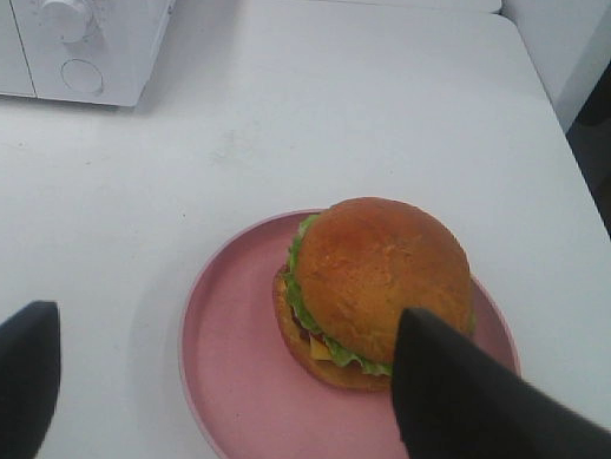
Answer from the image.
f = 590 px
The burger located at [376, 292] lies roughly 0.20 m from the fingertips.
The planar move that aligns the end effector with the pink plate located at [245, 404] is 0.01 m right and 0.18 m down.
The fingertips would draw even with the pink plate located at [245, 404] after a forward move of 0.19 m.
